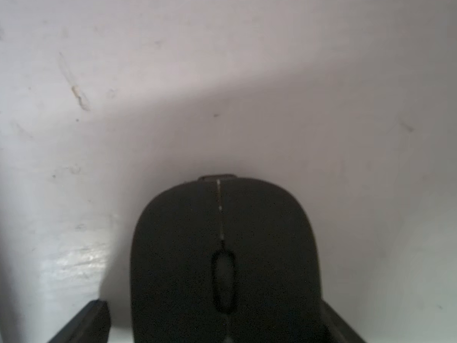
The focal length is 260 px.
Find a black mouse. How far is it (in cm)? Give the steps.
Pixel: (245, 329)
Edge pixels: (131, 287), (320, 286)
Size in pixels = √((320 − 131)² + (287 − 286)²) = 189 px
Actual size ≈ 5.4 cm
Distance from the camera = focal length × actual size / size in pixels = 260 × 5.4 / 189 = 7.4 cm
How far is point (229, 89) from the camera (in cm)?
8.1
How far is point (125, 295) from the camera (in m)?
0.096
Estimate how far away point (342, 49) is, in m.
0.079
